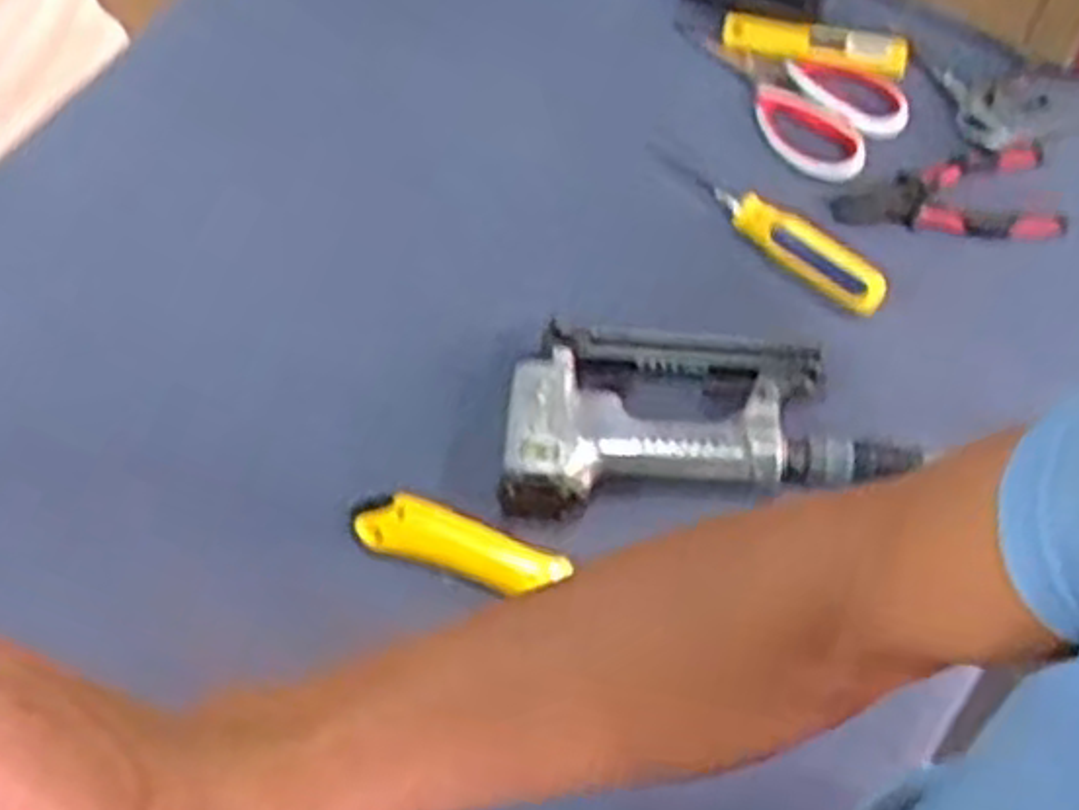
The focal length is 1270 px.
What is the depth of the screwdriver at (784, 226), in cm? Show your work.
Edge pixels: (658, 150), (887, 300)
Physical size across the view ≈ 18.1 cm
Size in the image = √((887 - 658)² + (300 - 150)²) = 274 px
Depth = focal length × physical size / size in the image = 1270 × 18.1 / 274 = 83.9 cm
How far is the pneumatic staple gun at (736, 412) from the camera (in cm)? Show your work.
Edge pixels: (503, 422), (922, 458)
Physical size across the view ≈ 25.9 cm
Size in the image = √((922 - 503)² + (458 - 422)²) = 421 px
Depth = focal length × physical size / size in the image = 1270 × 25.9 / 421 = 78.1 cm
